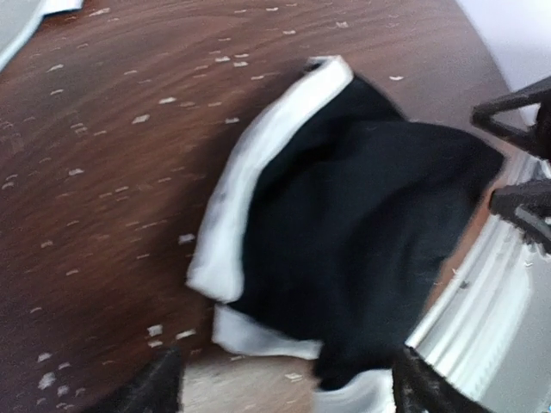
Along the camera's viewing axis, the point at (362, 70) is 21.3 cm out.
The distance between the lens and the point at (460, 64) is 29.9 cm.
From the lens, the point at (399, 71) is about 23.4 cm away.
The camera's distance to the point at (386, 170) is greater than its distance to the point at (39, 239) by 4.4 cm.
